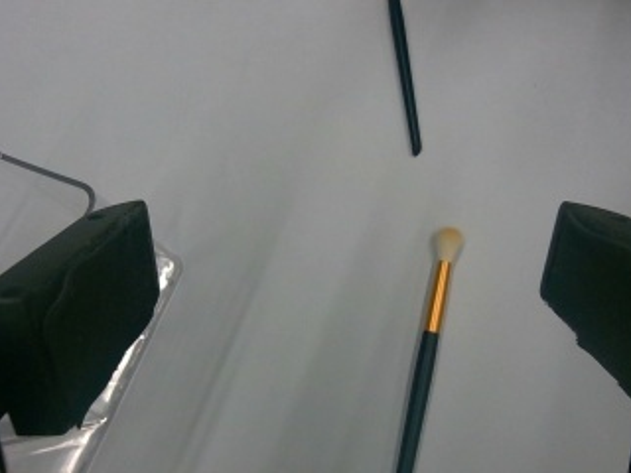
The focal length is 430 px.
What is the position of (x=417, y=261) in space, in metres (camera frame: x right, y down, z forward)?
(0.052, 0.013, 0.217)

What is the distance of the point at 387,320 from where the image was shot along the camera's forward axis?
0.21 m

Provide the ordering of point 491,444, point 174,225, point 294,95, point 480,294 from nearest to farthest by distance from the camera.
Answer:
1. point 491,444
2. point 480,294
3. point 174,225
4. point 294,95

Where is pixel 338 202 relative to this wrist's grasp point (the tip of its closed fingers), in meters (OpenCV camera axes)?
(0.006, -0.014, 0.122)

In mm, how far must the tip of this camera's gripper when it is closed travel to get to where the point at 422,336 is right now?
118

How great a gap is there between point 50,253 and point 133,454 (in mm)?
164

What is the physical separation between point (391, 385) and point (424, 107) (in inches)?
6.03

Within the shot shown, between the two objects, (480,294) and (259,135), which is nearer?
(480,294)

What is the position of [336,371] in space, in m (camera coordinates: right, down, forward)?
(0.010, 0.064, 0.203)

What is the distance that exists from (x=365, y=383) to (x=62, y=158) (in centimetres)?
21.0

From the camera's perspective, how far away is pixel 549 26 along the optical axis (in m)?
0.26

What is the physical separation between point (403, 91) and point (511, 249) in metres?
0.11

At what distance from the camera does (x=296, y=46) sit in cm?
26.3

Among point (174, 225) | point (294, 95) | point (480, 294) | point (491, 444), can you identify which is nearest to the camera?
point (491, 444)

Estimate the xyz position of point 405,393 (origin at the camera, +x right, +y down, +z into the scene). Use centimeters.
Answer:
(4.2, 7.3, 19.8)

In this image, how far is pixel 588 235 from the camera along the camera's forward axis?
7.9 cm

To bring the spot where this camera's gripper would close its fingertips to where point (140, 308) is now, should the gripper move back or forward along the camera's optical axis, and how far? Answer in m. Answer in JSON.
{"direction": "back", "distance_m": 0.024}

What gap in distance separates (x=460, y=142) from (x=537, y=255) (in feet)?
0.24

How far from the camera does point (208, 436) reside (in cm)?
19.7

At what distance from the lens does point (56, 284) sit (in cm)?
6.4

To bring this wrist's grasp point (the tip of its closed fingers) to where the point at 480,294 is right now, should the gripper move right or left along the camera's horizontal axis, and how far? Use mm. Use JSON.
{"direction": "right", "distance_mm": 75}

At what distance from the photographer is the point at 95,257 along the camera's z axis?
0.07 meters

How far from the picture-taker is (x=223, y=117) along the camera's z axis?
25.0 cm

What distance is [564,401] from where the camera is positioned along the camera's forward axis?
19.3cm

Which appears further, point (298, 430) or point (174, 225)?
point (174, 225)

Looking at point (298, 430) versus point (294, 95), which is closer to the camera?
point (298, 430)

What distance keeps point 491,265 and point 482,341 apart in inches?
1.53
